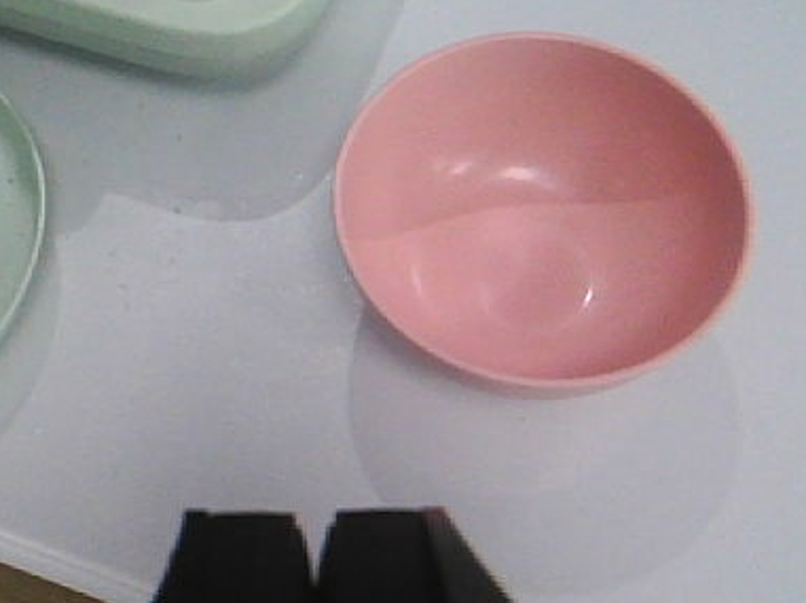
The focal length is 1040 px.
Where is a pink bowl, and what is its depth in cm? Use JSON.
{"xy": [544, 216], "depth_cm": 39.0}
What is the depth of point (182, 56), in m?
0.390
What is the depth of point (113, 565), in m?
0.356
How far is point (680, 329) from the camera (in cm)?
32.9
